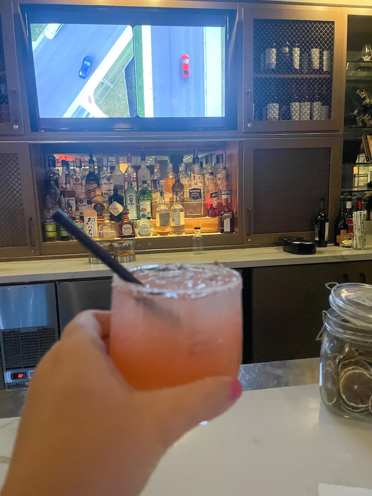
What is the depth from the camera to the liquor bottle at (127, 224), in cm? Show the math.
Edge pixels: (125, 209), (126, 238)
Actual size across the view ≈ 19.3 cm
Size in the image = √((126 - 125)² + (238 - 209)²) = 29 px
Focal length ≈ 370 px
Distance = focal length · actual size / size in the image = 370 · 19.3 / 29 = 246.2 cm
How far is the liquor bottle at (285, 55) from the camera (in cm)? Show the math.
Edge pixels: (285, 40), (285, 73)
Actual size across the view ≈ 21.7 cm
Size in the image = 73 - 40 = 33 px
Distance = focal length · actual size / size in the image = 370 · 21.7 / 33 = 243.3 cm
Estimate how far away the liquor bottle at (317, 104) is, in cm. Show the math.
Edge pixels: (316, 83), (316, 120)
Actual size across the view ≈ 24.8 cm
Size in the image = 120 - 83 = 37 px
Distance = focal length · actual size / size in the image = 370 · 24.8 / 37 = 248.0 cm
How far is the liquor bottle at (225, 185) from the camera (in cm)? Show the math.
Edge pixels: (223, 167), (225, 206)
Actual size across the view ≈ 27.7 cm
Size in the image = √((225 - 223)² + (206 - 167)²) = 39 px
Distance = focal length · actual size / size in the image = 370 · 27.7 / 39 = 262.8 cm
